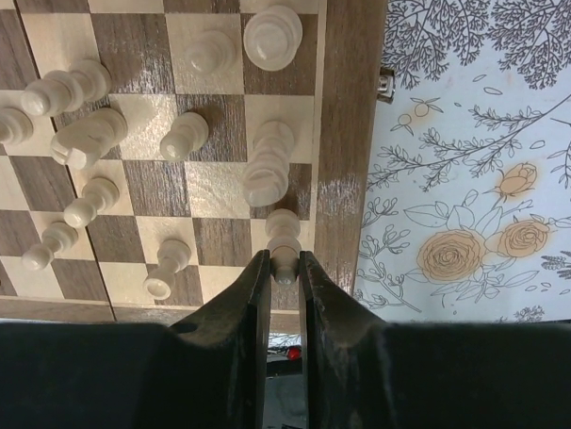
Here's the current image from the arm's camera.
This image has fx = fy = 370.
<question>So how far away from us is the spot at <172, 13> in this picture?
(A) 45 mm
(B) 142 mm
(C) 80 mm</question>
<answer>B</answer>
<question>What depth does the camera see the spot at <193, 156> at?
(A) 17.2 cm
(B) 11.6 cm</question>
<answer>A</answer>
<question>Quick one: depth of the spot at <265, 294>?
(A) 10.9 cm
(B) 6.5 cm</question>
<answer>A</answer>
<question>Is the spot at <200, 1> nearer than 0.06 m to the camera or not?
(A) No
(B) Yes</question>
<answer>A</answer>
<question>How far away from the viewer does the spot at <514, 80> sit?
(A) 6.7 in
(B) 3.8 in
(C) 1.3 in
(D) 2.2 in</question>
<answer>A</answer>
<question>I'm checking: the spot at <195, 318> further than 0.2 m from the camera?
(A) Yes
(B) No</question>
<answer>B</answer>
